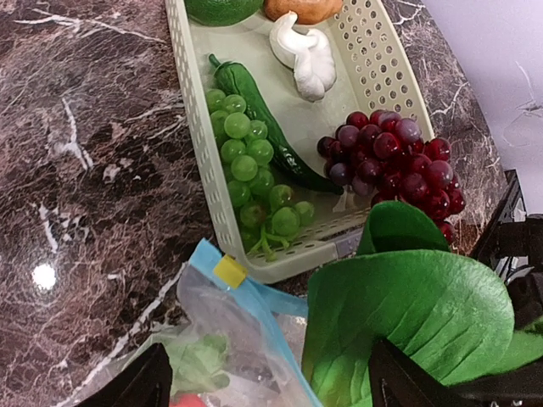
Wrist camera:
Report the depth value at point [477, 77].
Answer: 0.469 metres
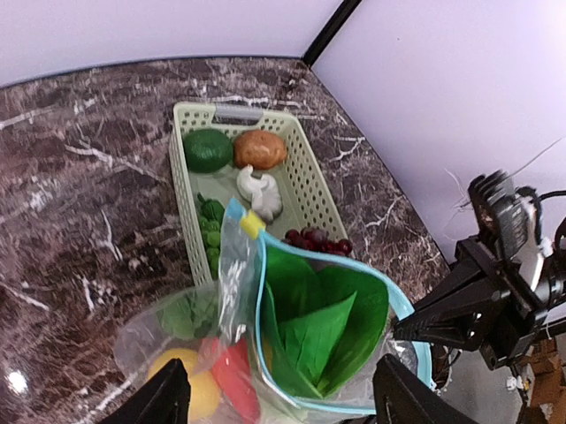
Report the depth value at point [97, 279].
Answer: 0.312 metres
